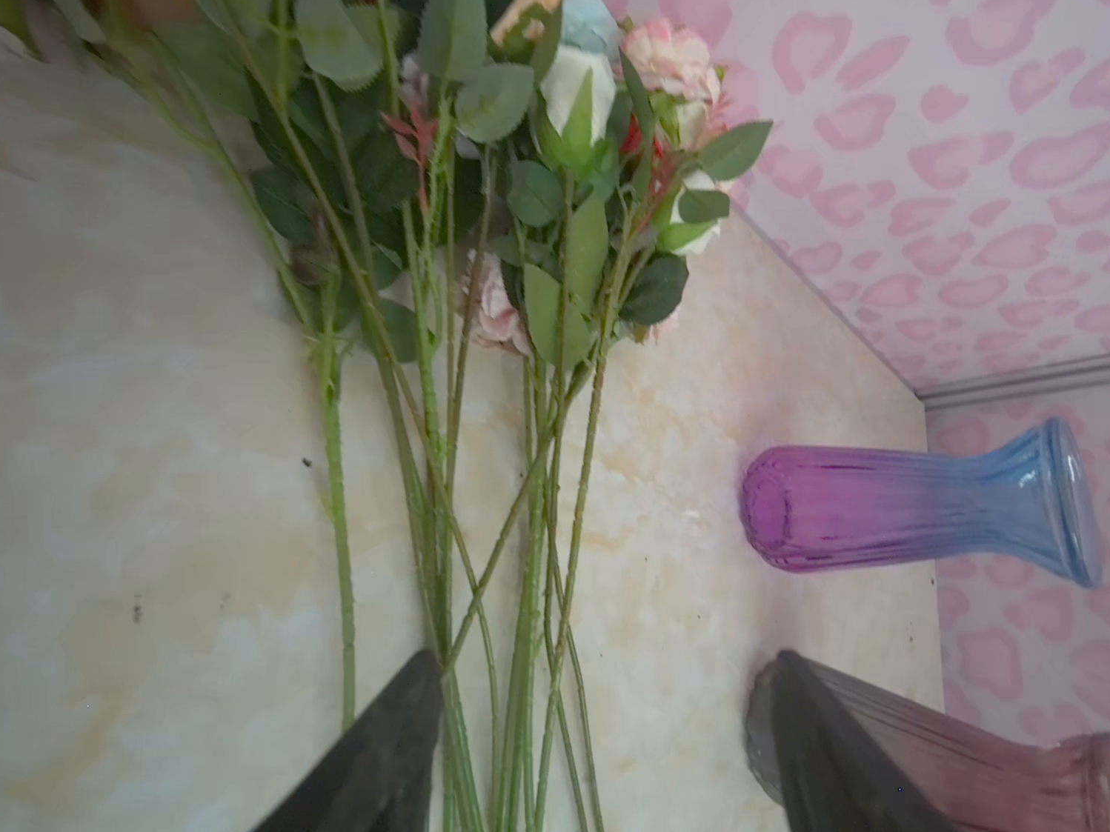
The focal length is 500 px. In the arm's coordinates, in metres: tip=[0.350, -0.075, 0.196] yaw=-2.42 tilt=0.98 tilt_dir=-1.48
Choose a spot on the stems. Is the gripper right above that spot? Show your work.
Stems: pixel (448, 490)
Where the gripper would land: (326, 602)
Error right in the picture ≈ 0.047 m
Error up in the picture ≈ 0.048 m
Picture right, in the arm's axes = (cos(yaw), sin(yaw)) = (cos(-2.42), sin(-2.42)) = (-0.751, -0.661)
Picture up, in the arm's axes = (-sin(yaw), cos(yaw)) = (0.661, -0.751)
Move = error right · picture right + error up · picture up = 0.047 · (-0.751, -0.661) + 0.048 · (0.661, -0.751) = (-0.004, -0.067) m
New position = tip + move = (0.350, -0.075) + (-0.004, -0.067) = (0.346, -0.142) m
Distance to move = √((-0.004)² + (-0.067)²) = 0.067 m
Lined up (within 0.02 m)? 0.067 ≥ 0.02, so no
